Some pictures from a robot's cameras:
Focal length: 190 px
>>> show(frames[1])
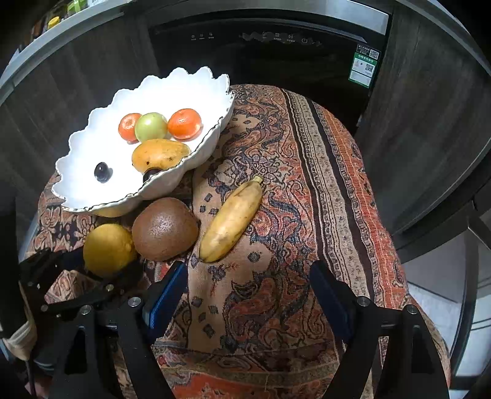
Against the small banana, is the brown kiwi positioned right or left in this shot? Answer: Left.
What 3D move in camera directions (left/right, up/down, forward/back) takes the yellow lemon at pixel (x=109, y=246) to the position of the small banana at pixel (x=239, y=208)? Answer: Right: 11.5 centimeters, up: 3.4 centimeters and forward: 3.4 centimeters.
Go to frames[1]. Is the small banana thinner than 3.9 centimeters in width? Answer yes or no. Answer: Yes.
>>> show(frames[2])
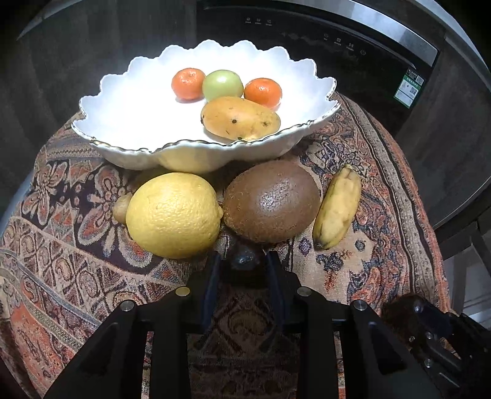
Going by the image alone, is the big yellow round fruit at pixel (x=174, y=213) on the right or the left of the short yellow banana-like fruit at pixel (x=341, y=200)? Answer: Left.
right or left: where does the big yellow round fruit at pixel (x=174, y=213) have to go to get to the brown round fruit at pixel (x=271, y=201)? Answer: Right.
